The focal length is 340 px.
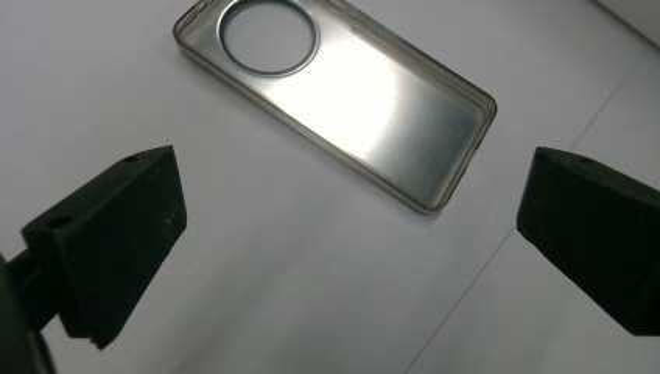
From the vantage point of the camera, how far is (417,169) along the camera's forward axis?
0.176 metres

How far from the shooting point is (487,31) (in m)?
0.209

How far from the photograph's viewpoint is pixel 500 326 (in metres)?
0.157

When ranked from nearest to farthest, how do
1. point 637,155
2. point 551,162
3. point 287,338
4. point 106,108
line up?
1. point 551,162
2. point 287,338
3. point 106,108
4. point 637,155

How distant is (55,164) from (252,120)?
9.2 cm

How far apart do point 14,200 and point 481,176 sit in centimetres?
22.2

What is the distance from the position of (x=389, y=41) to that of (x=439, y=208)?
0.102m

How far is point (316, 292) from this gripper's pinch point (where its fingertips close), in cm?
6.9

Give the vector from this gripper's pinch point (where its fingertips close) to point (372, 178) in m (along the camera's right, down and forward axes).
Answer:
(0.017, 0.000, 0.064)

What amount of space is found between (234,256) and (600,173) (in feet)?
0.439

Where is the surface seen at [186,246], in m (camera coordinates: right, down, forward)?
(-0.065, 0.027, 0.151)

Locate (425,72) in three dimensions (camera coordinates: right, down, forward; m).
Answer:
(0.055, -0.066, 0.195)

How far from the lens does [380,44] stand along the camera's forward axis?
197mm

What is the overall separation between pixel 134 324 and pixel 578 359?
0.200 m

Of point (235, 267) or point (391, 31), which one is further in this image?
point (391, 31)

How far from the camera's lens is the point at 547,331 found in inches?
6.26

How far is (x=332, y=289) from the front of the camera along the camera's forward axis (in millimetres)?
154

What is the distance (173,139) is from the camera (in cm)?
16.5

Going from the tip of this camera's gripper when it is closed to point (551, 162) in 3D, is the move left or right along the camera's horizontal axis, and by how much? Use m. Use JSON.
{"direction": "right", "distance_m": 0.047}

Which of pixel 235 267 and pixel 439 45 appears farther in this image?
pixel 439 45

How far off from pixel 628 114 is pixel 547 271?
4.62 inches

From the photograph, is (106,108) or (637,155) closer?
(106,108)

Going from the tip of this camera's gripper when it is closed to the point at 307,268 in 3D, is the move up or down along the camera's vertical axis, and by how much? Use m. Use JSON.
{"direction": "down", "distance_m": 0.042}

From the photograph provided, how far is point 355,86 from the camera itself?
7.33 inches

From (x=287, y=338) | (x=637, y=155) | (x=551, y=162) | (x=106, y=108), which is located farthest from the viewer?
(x=637, y=155)

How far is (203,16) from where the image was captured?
18.7cm

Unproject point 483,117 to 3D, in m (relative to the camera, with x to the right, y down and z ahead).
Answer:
(0.086, -0.039, 0.190)
